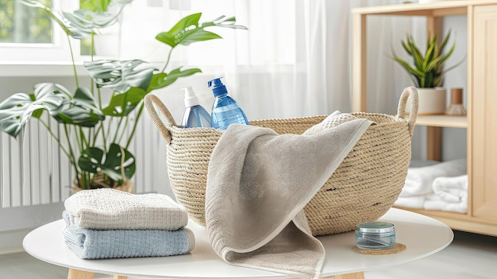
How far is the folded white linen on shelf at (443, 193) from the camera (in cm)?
252.0
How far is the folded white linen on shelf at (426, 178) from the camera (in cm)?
258.9
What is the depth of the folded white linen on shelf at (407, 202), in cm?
260.7
